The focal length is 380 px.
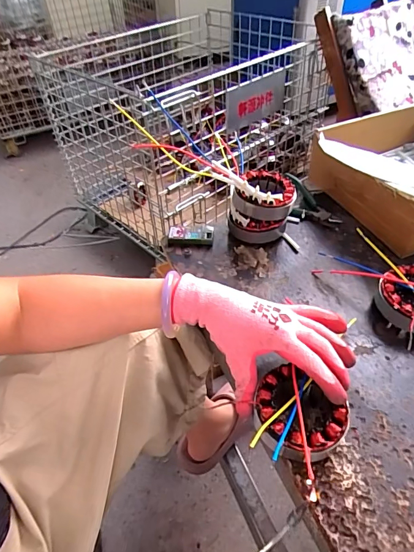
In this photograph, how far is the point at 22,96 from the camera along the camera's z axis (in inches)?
72.42

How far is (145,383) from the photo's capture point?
0.46 m

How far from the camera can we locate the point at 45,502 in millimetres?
396

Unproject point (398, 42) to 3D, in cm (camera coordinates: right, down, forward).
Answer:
(60.2, -73.3, 120.4)

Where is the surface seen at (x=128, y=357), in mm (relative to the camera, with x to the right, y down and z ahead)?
(-88, 92, 432)

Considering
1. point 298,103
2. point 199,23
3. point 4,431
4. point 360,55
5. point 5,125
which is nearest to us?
point 4,431

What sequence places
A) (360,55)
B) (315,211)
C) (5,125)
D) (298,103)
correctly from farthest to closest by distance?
(5,125)
(298,103)
(360,55)
(315,211)

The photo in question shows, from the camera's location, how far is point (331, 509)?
1.077 feet

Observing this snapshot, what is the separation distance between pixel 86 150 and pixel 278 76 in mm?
669

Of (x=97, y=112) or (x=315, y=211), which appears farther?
(x=97, y=112)

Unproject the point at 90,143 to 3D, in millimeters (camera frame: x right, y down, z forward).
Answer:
(-384, -439, 1271)

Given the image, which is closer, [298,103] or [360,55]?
[360,55]

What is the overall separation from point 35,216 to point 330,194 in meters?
1.40

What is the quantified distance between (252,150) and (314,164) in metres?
0.79

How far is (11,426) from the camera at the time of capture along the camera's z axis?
38.8cm

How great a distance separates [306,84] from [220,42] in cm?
55.2

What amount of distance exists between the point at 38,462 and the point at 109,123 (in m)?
1.03

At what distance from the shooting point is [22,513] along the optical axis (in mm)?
381

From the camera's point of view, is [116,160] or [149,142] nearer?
[149,142]

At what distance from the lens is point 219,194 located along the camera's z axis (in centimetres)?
134.9

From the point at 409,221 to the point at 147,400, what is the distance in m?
0.41

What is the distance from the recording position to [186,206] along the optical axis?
3.727ft

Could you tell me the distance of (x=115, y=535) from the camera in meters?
0.79
